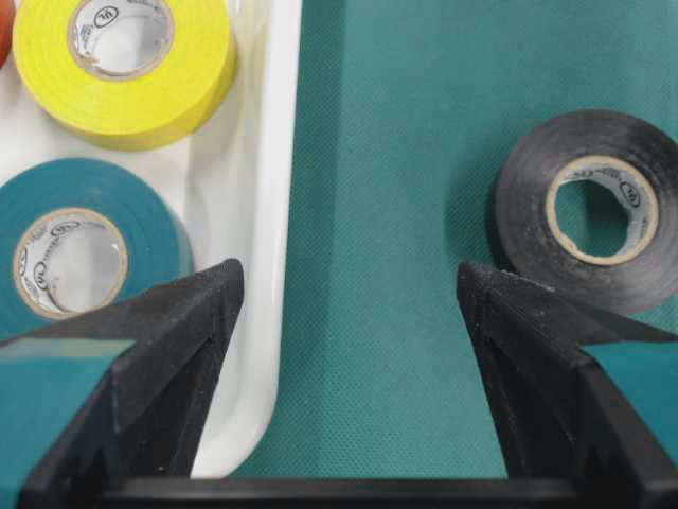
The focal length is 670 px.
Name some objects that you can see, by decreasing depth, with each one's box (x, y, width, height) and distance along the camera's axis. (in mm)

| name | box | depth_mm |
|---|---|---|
| white plastic tray | [0, 0, 302, 477] | 241 |
| yellow tape roll | [14, 0, 222, 151] | 228 |
| black tape roll | [495, 110, 183, 204] | 222 |
| blue tape roll | [0, 159, 192, 180] | 216 |

